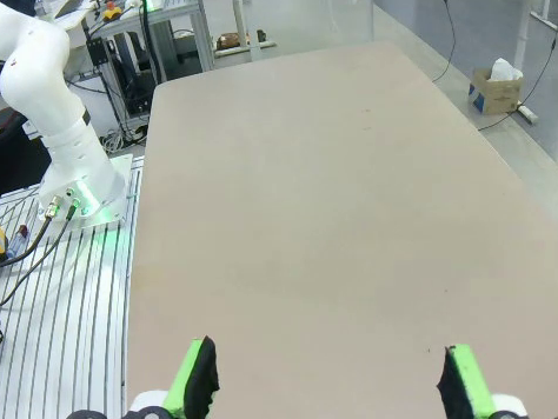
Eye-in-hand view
Say whether point 317,174 sits closer to the lens than point 134,175 does.
A. Yes B. No
A
the depth at point 540,285?
A. 960 mm B. 4329 mm C. 452 mm D. 2038 mm
C
Point 258,81 — depth?
A. 1558 mm B. 4460 mm C. 2636 mm D. 921 mm
D
